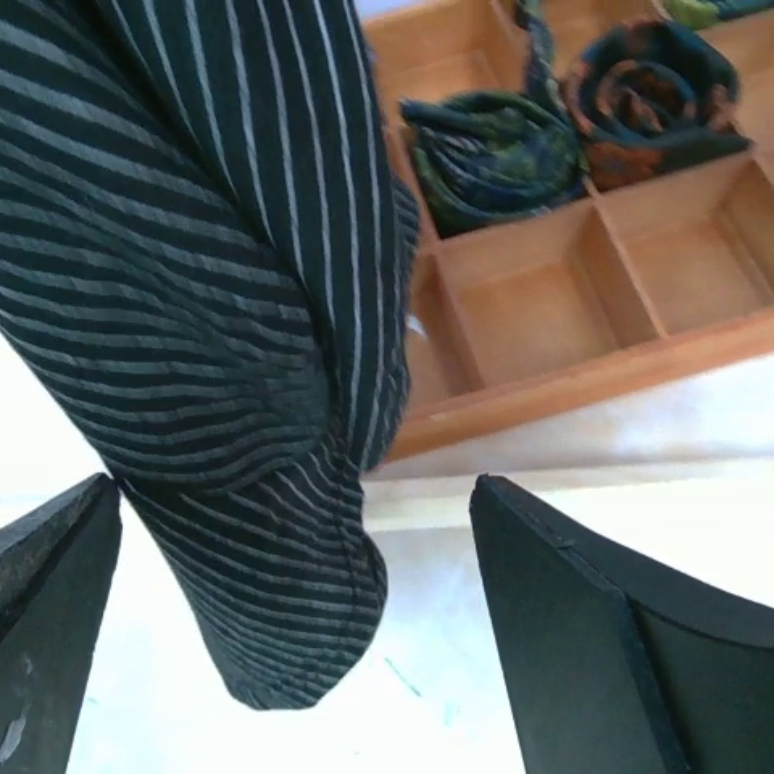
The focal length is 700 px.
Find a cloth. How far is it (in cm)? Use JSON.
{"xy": [126, 149], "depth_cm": 9.6}
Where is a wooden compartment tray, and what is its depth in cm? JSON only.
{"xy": [678, 282], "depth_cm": 37.7}
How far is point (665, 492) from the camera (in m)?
0.330
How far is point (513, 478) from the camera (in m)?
0.352
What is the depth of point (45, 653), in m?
0.106
